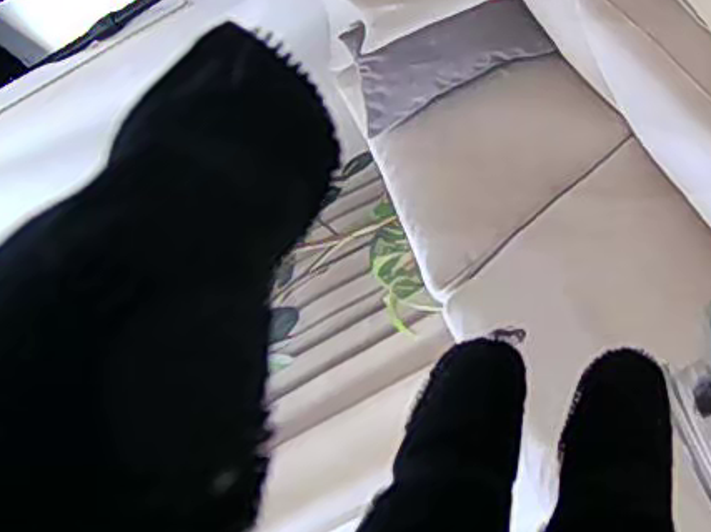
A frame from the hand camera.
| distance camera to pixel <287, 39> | 1.10m |
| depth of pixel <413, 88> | 0.89m |
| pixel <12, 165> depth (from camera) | 1.24m |
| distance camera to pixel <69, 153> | 1.19m |
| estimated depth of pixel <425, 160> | 0.82m |
